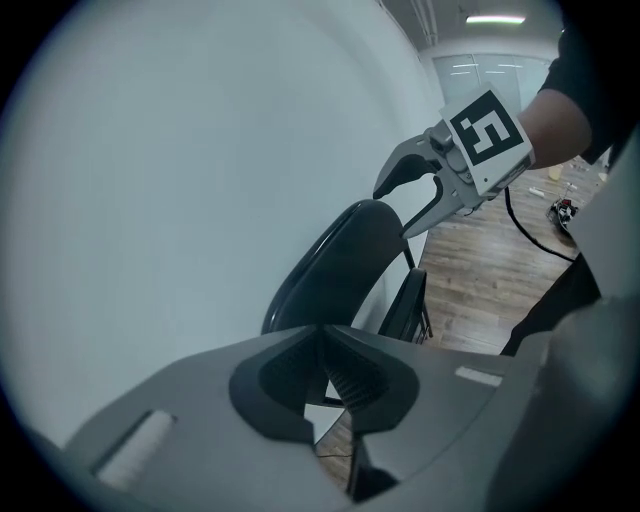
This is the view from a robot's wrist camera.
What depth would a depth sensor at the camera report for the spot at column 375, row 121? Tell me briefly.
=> The distance between the lens and the spot at column 375, row 121 is 310mm.
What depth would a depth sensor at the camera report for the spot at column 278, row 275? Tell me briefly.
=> The distance between the lens and the spot at column 278, row 275 is 199mm.
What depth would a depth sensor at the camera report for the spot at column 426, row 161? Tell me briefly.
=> The distance between the lens and the spot at column 426, row 161 is 152mm.
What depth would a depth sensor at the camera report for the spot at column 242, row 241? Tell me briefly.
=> The distance between the lens and the spot at column 242, row 241 is 160mm.
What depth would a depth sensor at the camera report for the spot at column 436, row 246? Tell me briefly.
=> The distance between the lens and the spot at column 436, row 246 is 1075mm.
